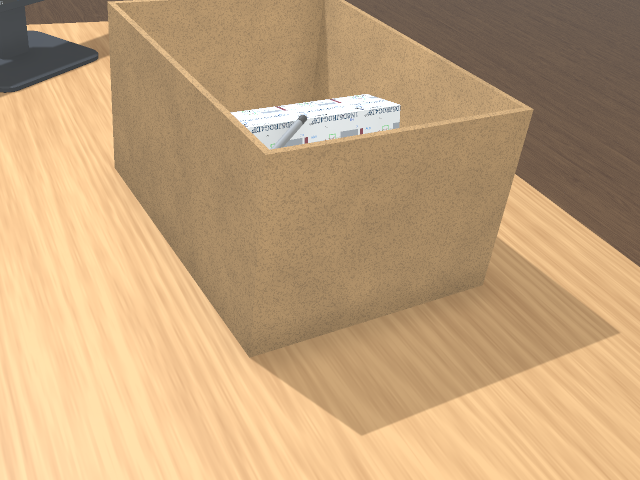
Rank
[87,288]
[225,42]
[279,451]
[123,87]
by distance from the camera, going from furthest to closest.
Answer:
[225,42], [123,87], [87,288], [279,451]

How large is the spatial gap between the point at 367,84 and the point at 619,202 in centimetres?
230.8

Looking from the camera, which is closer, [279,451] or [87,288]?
[279,451]

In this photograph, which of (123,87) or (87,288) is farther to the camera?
(123,87)

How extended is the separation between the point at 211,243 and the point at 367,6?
4.362 m

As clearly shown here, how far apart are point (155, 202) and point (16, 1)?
21.57 inches

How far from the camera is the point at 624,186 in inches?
122.60

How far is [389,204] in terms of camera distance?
717 millimetres

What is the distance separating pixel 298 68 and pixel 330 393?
1.729 feet

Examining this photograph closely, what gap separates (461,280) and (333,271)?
18.9cm

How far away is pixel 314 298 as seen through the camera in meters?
0.733

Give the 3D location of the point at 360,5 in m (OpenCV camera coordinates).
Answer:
(0.258, -1.497, 4.832)

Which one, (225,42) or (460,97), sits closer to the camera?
(460,97)

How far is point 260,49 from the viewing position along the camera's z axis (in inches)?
39.92

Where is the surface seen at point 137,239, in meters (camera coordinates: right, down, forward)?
(-0.210, -0.001, 0.873)

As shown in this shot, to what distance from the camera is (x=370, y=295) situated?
776mm

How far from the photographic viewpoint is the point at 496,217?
2.681ft

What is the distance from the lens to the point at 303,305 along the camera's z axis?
2.395 ft

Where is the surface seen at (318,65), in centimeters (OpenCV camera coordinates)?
(-0.2, -24.6, 106.9)

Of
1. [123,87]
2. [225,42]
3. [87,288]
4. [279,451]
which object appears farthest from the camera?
[225,42]

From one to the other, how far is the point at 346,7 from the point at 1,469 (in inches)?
26.77

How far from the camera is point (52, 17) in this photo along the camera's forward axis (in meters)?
4.019

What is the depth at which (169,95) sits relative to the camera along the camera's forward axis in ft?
2.524
